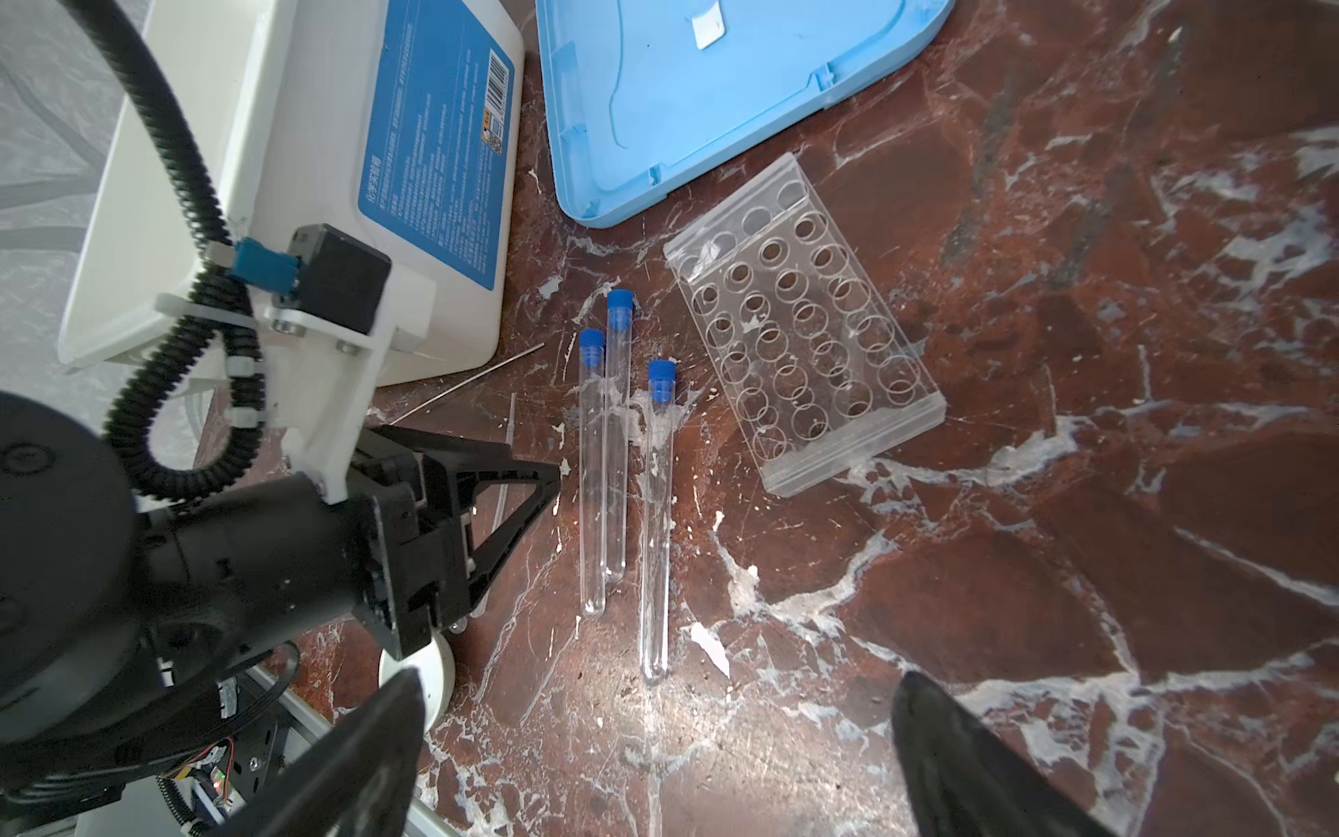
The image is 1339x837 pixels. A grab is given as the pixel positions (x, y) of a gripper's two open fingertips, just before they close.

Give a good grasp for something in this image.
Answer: [[833, 412], [875, 492]]

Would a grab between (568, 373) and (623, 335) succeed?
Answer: No

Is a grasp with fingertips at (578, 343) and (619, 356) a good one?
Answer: Yes

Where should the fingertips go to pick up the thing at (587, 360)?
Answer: [[577, 345], [618, 362]]

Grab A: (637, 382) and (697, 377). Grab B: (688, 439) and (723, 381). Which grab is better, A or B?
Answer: A

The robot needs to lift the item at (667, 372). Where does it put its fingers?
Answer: [[640, 384], [695, 384]]

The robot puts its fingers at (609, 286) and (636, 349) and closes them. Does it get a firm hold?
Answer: Yes

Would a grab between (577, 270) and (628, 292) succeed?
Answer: No

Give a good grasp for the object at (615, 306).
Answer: [[617, 276], [635, 355]]

